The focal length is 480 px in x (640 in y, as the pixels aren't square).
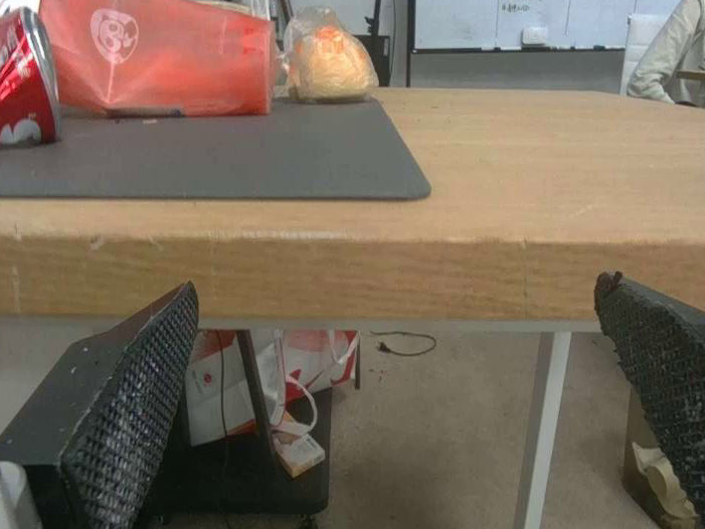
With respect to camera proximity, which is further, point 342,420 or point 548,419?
point 342,420

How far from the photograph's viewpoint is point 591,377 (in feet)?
5.55

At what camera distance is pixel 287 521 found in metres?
1.15

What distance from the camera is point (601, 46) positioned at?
2.57 meters

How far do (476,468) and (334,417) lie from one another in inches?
17.07

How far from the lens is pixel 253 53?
13.57 inches

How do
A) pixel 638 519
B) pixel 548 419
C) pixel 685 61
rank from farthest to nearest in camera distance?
pixel 685 61 → pixel 638 519 → pixel 548 419

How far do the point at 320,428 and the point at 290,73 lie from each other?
3.083ft

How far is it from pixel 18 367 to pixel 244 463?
0.51 metres

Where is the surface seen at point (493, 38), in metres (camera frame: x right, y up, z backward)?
(0.738, 0.888, -2.564)

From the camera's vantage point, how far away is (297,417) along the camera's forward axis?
1282 mm

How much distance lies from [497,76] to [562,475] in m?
1.95

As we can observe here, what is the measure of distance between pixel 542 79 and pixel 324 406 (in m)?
2.14

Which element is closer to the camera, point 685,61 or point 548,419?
point 548,419

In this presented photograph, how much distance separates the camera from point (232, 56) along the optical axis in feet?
1.11

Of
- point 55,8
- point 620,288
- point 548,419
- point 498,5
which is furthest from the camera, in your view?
point 498,5

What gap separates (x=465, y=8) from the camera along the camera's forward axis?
8.250 feet

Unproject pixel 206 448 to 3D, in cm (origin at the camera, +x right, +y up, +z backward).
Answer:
(-37.0, -35.1, -121.5)

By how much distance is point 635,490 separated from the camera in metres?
1.24

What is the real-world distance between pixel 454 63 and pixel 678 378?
286.5 cm

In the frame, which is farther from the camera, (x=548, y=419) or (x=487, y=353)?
(x=487, y=353)

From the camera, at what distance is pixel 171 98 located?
0.34 metres

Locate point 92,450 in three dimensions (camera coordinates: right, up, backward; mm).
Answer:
(-42, -23, -77)
